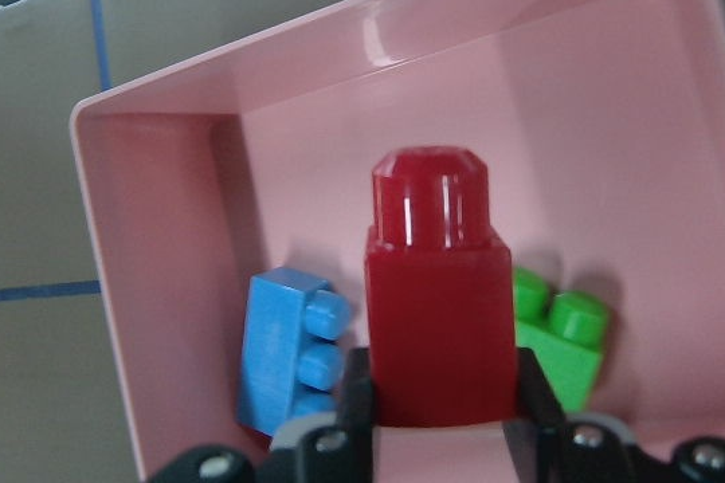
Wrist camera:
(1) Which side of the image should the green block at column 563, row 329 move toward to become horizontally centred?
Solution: left
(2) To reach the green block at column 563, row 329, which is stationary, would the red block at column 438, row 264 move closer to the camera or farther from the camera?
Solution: farther
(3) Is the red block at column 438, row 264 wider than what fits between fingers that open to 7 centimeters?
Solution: no
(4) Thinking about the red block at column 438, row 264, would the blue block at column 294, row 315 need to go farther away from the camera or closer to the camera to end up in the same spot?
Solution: closer
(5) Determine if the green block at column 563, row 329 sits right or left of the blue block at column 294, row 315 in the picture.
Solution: right
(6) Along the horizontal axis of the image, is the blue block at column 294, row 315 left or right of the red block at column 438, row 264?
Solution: left
